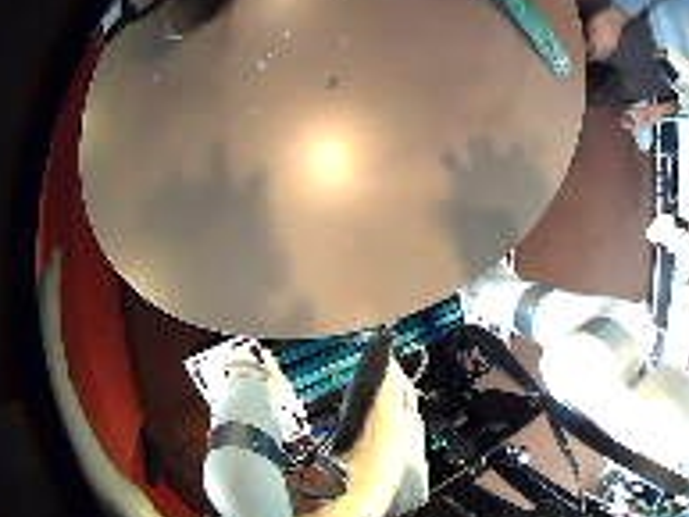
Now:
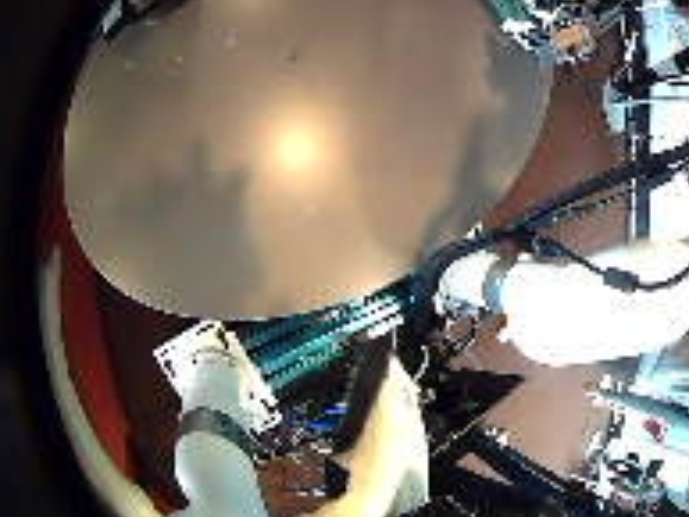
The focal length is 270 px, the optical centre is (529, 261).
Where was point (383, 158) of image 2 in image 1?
[420, 186]
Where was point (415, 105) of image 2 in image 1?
[451, 133]
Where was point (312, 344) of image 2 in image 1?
[345, 361]
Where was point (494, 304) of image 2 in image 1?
[525, 330]
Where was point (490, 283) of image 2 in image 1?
[522, 310]
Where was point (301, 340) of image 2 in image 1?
[335, 357]
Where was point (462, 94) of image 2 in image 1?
[496, 121]
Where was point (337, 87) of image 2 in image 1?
[374, 114]
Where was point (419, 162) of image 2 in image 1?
[454, 189]
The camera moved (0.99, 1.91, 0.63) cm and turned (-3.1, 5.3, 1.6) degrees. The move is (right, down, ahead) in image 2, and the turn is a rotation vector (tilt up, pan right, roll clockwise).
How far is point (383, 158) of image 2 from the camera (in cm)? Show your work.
Match in image 1: (420, 186)
Lens distortion: too large to triangulate
Estimated depth ~ 30.1 cm
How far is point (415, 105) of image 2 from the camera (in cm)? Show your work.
Match in image 1: (451, 133)
Lens distortion: too large to triangulate
Estimated depth ~ 31.6 cm
